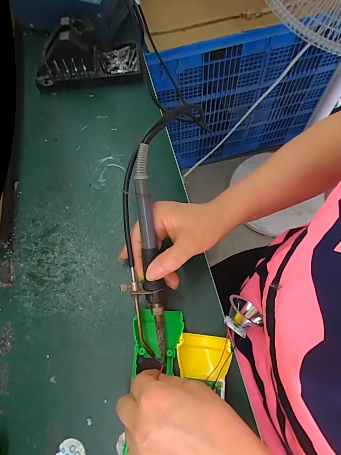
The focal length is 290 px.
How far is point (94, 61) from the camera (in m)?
0.396
